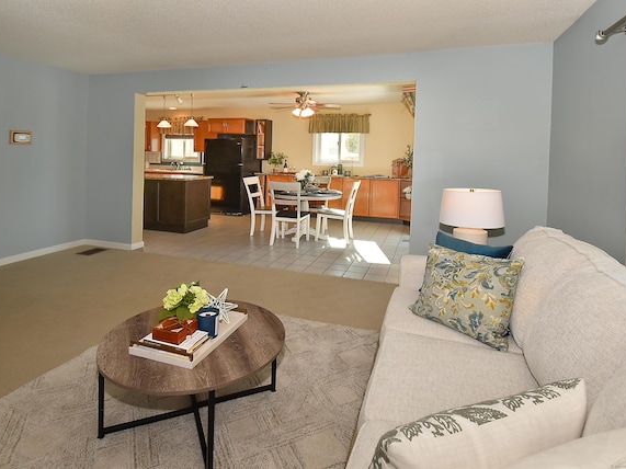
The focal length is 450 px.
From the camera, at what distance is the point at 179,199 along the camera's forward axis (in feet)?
24.0

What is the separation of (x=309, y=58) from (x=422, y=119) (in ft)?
4.53

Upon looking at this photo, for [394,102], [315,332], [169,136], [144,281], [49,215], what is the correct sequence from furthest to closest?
[169,136] → [394,102] → [49,215] → [144,281] → [315,332]

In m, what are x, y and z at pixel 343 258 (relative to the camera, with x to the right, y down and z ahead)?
(0.40, 0.31, 5.88)

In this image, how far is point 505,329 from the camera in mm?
2059

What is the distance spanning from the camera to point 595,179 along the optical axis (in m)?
3.05

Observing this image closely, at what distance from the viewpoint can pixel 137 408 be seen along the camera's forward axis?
2.17 m

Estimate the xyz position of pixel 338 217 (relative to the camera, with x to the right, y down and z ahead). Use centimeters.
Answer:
(38, -26, 696)

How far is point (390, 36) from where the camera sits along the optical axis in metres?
4.00

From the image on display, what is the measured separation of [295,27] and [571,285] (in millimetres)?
3012

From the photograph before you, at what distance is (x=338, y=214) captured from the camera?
22.8ft

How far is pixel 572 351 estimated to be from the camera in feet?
4.70

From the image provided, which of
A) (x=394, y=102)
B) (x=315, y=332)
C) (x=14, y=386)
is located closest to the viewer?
(x=14, y=386)

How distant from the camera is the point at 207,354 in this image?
6.21 feet

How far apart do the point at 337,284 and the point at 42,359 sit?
8.94ft

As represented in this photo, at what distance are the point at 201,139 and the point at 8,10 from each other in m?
7.29

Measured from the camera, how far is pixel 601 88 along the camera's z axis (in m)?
2.98

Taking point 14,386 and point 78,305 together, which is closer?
point 14,386

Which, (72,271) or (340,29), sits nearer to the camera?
(340,29)

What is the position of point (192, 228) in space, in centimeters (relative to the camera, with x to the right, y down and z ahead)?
(-203, -10, 757)

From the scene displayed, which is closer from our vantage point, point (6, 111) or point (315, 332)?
point (315, 332)

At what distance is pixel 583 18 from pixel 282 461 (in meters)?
3.62

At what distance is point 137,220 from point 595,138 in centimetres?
518
